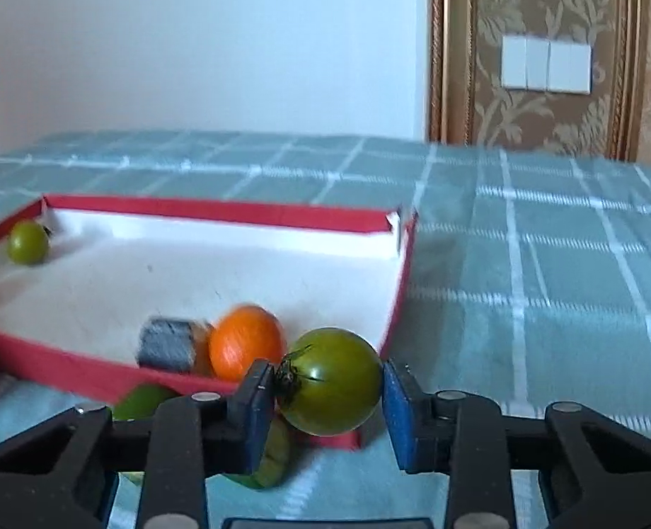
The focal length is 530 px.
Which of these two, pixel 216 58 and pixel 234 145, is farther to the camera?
pixel 216 58

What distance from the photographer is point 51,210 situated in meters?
0.42

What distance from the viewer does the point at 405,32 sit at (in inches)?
34.37

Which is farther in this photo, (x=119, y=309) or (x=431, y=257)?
(x=431, y=257)

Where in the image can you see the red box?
[397, 291]

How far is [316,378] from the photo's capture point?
12.9 cm

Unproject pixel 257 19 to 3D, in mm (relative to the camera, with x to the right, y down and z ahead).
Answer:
(-120, -433, 865)

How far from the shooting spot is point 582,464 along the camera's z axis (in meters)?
0.07

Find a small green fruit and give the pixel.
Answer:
[29, 243]

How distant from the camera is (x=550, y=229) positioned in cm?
41.9

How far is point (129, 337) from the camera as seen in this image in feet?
0.96

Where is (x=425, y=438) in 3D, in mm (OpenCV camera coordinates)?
(18, 32, 91)

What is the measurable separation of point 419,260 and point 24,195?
0.44 meters

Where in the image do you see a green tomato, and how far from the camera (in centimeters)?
(333, 383), 12.9 centimeters

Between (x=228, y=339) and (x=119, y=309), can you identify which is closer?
(x=228, y=339)

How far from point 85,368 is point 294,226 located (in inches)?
7.62

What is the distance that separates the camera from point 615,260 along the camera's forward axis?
1.206 ft

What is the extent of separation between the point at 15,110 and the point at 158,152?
0.52 metres

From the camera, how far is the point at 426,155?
0.61 meters

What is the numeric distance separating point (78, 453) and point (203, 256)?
0.31 metres
